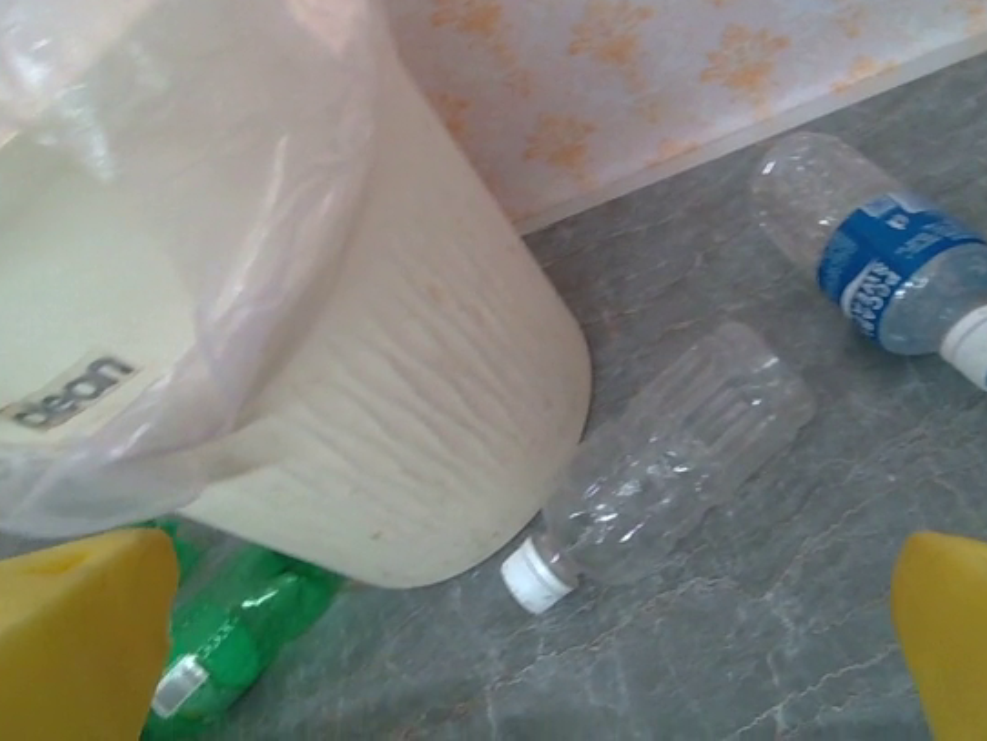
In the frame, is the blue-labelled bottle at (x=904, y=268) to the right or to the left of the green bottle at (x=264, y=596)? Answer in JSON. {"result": "right"}
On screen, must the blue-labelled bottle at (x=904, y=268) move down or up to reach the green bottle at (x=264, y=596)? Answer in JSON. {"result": "down"}
